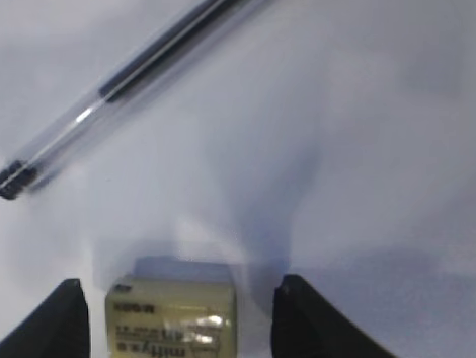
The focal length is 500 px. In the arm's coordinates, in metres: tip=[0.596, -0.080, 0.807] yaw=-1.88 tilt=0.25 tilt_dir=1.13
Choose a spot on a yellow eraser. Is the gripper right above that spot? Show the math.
Yellow eraser: pixel (174, 329)
Where the gripper would land: (176, 291)
Offset right in the image ≈ 0.001 m
Offset up in the image ≈ -0.008 m
Image right, in the arm's axes = (cos(yaw), sin(yaw)) = (cos(-1.88), sin(-1.88)) = (-0.304, -0.953)
Image up, in the arm's axes = (-sin(yaw), cos(yaw)) = (0.953, -0.304)
Move = offset right × image right + offset up × image up = 0.001 × (-0.304, -0.953) + (-0.008) × (0.953, -0.304) = (-0.008, 0.001) m
New position = tip + move = (0.596, -0.080) + (-0.008, 0.001) = (0.588, -0.079) m
Distance to move = √((-0.008)² + 0.001²) = 0.008 m
Lined up (within 0.02 m)? 0.008 < 0.02, so yes
